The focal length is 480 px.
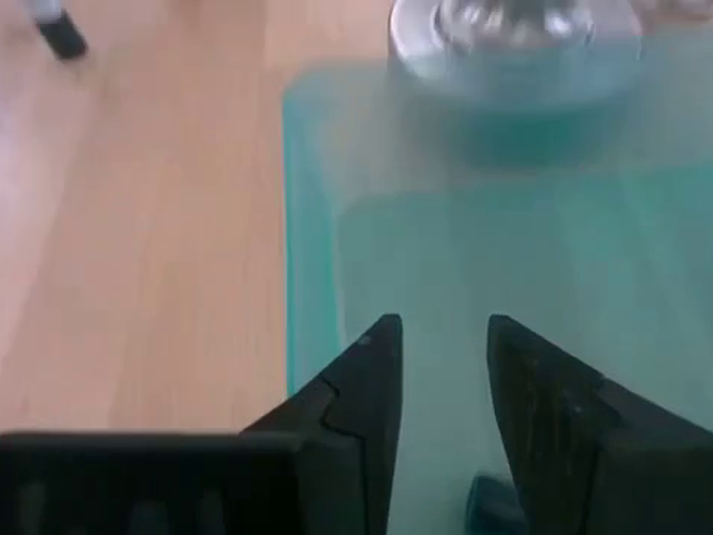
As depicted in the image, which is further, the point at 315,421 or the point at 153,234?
the point at 153,234

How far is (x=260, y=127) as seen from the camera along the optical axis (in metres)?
0.259

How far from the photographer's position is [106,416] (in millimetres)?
186

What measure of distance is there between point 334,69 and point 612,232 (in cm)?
17.6

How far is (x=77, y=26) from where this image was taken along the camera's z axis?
1.043 feet

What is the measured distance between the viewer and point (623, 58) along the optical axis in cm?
21.7

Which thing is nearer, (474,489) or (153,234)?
(474,489)

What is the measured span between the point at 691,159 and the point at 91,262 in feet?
0.948

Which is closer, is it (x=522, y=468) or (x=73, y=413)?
(x=522, y=468)

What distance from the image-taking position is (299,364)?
18.9 centimetres

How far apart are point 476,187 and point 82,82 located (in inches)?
9.31

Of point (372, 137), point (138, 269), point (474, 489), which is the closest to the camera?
point (474, 489)

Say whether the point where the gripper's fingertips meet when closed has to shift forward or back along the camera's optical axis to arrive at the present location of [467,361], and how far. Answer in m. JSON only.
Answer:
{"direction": "forward", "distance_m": 0.075}

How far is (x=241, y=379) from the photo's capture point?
188 millimetres

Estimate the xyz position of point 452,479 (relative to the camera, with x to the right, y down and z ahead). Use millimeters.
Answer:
(33, 73, 162)

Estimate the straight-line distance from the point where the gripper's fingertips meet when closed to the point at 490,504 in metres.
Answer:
0.081

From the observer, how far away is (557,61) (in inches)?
8.42

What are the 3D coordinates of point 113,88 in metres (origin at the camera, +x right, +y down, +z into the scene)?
(-0.139, -0.103, 0.284)

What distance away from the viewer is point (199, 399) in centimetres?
18.6

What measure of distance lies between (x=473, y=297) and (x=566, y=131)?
99 millimetres

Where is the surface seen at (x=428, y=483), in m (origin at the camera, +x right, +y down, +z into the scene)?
(0.025, 0.074, 0.163)

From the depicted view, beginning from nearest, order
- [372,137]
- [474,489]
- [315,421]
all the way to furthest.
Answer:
[315,421], [474,489], [372,137]

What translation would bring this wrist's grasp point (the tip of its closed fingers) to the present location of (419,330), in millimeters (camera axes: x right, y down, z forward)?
(7, 7, 83)

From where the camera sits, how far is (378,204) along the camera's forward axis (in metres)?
0.225

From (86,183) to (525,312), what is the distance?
0.219m

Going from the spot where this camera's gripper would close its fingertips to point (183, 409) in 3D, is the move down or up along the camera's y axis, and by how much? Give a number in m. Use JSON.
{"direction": "down", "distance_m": 0.035}

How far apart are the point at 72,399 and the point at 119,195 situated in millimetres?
100
